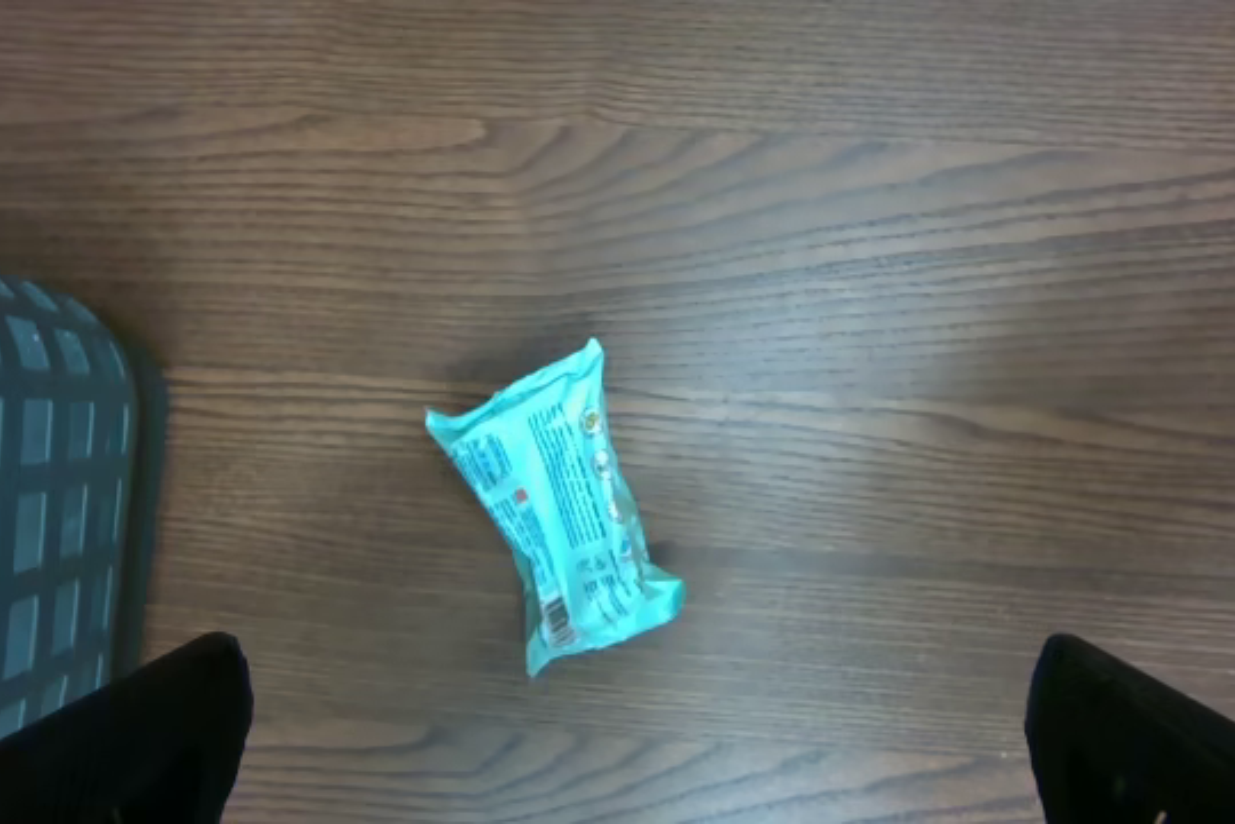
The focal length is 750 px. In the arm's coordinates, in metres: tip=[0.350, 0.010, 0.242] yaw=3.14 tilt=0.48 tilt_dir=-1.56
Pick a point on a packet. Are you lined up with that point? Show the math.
Packet: pixel (556, 504)
Spot straight below the gripper: (627, 505)
Offset right in the picture: about -0.030 m
Offset up in the picture: about 0.001 m
Picture right, in the arm's axes = (cos(yaw), sin(yaw)) = (cos(3.14), sin(3.14)) = (-1.000, 0.002)
Picture up, in the arm's axes = (-sin(yaw), cos(yaw)) = (-0.002, -1.000)
Move = offset right * picture right + offset up * picture up = -0.030 * (-1.000, 0.002) + 0.001 * (-0.002, -1.000) = (0.030, -0.001) m
Target = tip + move = (0.350, 0.010) + (0.030, -0.001) = (0.380, 0.009) m
Length of the move = sqrt(0.030^2 + (-0.001)^2) = 0.030 m
Lined up (within 0.02 m)? 0.030 >= 0.02, so no
